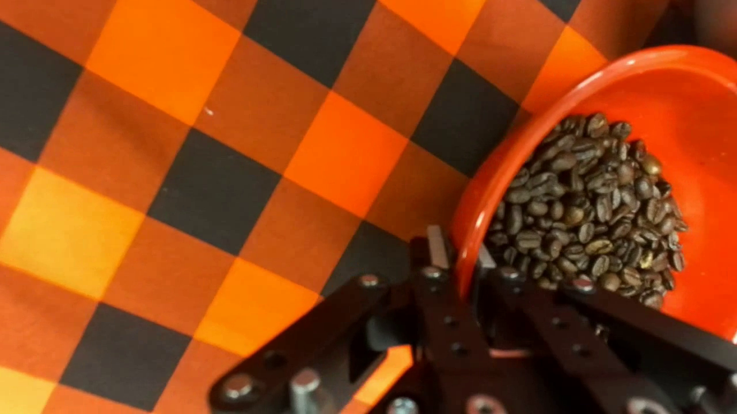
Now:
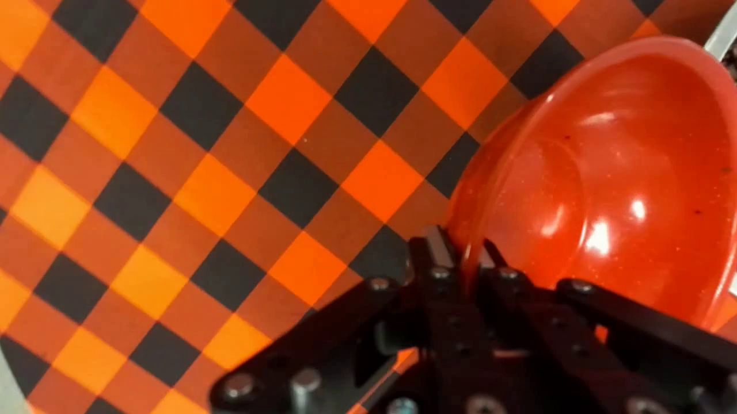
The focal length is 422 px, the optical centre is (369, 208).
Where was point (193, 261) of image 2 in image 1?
[56, 353]
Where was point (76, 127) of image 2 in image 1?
out of view
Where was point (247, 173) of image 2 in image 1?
[120, 184]
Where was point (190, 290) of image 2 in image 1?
[64, 399]
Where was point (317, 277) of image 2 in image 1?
[275, 324]
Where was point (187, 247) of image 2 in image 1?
[39, 332]
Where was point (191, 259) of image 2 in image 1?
[52, 350]
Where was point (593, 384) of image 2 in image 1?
on the gripper
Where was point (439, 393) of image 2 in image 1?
on the gripper
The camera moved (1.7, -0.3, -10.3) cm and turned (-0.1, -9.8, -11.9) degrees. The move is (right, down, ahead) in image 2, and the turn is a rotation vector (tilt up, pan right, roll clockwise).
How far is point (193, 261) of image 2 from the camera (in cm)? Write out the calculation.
Match in image 1: (56, 353)
Lens distortion: small
Corrected for the turn = (56, 353) rotated by (0.1, 9.8, 11.9) degrees = (136, 283)
Disparity in x = 136 − 193 = -57 px
Pixels from centre = 136 − 369 = -233 px
Depth = (focal length × move right − pixels from centre × move ahead) ÷ disparity = (422 × 1.7 − (-233) × (-10.3)) ÷ (-57) = (717.4 − 2399.9) ÷ (-57) = -1682.5 ÷ (-57) = 29.5 cm
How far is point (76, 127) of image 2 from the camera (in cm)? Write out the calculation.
Match in image 1: out of view, so can't triangulate
Estimated depth ≈ 27.1 cm
